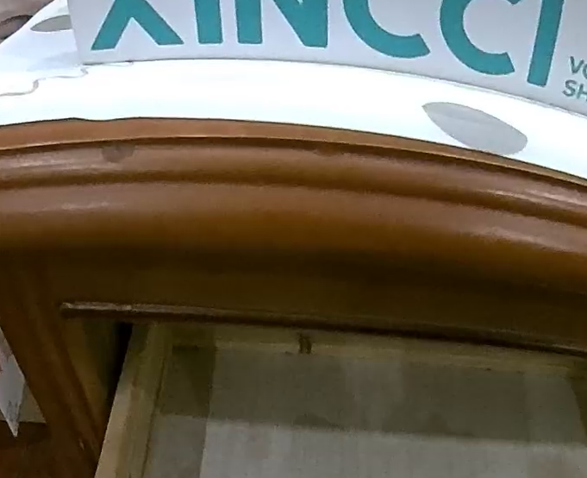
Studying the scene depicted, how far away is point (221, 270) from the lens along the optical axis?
178mm

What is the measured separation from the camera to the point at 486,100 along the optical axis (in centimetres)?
16.4

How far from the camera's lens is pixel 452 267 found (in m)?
0.135

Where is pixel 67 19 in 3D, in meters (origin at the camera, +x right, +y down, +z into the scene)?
(-0.101, -0.117, 0.234)

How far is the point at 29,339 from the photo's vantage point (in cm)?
19.9

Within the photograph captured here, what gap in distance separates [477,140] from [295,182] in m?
0.053

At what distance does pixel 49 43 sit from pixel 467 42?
0.162 metres

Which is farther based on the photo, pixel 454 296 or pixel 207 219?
pixel 454 296

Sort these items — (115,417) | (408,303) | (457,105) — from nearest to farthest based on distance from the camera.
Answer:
1. (457,105)
2. (408,303)
3. (115,417)

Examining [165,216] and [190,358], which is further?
[190,358]

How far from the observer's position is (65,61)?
18.0 cm

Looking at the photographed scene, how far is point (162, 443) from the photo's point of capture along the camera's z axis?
0.946ft

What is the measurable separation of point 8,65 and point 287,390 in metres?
0.248

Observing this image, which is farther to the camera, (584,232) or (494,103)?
(494,103)

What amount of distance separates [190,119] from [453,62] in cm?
9.7

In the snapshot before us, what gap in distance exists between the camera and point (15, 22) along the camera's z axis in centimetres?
43.8

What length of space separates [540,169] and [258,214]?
7.7 cm

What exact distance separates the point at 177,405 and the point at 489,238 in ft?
0.792

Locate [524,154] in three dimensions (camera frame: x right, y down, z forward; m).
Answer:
(0.064, -0.027, 0.136)

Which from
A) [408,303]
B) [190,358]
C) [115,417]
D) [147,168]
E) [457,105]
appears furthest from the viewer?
[190,358]

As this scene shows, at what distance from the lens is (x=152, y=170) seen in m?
0.126

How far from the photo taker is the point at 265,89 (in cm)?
15.1

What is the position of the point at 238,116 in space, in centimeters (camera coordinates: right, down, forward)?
(-1.3, -3.2, 13.5)
